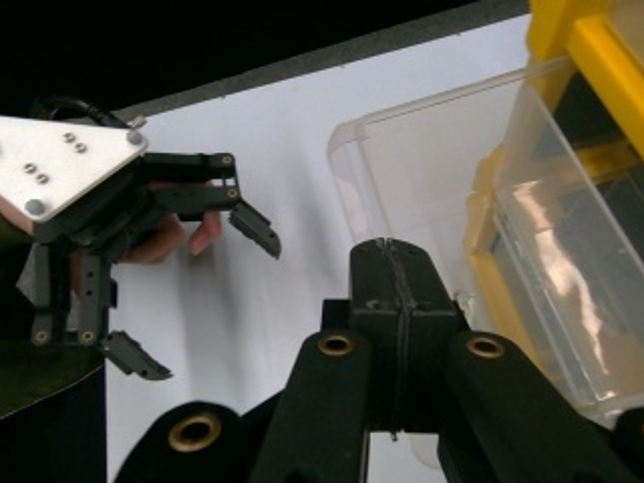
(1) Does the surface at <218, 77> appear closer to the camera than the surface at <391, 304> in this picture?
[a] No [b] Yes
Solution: a
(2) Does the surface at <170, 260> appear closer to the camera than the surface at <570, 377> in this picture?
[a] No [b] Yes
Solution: a
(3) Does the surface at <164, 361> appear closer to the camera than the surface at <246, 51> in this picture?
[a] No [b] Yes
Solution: b
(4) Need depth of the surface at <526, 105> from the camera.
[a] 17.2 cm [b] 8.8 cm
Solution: a
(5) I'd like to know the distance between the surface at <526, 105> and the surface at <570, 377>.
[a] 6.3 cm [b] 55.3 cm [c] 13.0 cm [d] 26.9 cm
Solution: c
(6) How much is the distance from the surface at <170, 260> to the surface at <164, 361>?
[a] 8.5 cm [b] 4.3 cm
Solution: a
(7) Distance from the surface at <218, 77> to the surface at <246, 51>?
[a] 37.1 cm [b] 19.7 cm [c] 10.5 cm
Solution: c
